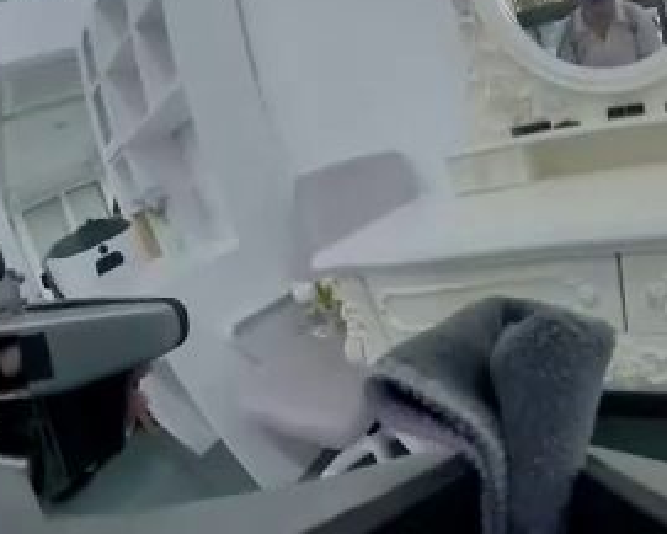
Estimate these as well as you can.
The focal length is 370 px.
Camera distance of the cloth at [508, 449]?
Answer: 7.6 cm or so.
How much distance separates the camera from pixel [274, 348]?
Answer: I'd say 123.1 cm.
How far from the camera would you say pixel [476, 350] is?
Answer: It's 9.3 cm away.
